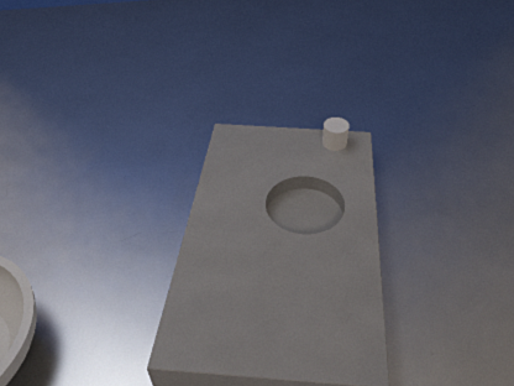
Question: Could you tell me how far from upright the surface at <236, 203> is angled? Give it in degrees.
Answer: 90 degrees

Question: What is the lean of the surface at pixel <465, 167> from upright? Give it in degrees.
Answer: 90 degrees

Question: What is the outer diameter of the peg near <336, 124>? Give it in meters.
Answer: 0.018 metres

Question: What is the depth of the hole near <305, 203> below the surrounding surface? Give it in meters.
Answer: 0.012 metres

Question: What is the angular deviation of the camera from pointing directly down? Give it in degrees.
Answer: 45 degrees

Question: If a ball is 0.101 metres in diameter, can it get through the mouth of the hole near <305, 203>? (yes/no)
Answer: no

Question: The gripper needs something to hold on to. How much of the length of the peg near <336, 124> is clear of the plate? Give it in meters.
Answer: 0.017 metres

